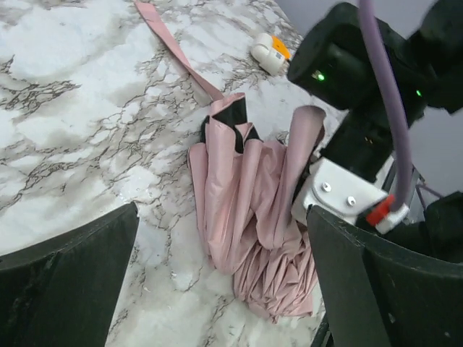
Operator: How far is it, along the gripper's heading, from the fingertips to the strap?
1) 63.2 cm
2) 223.0 cm
3) 33.7 cm
4) 118.7 cm
Robot: 3
Operator: How much reach is still needed along the approach axis to get level with the umbrella fabric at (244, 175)?
1) 9.0 cm
2) 6.2 cm
3) 13.3 cm
Robot: 1
Operator: Should the end effector go left or right so it's aligned with the strap?
1) right
2) left
Robot: 2
Operator: State the lateral offset of the umbrella fabric with respect to the gripper tips.
Robot: 1.7 cm right
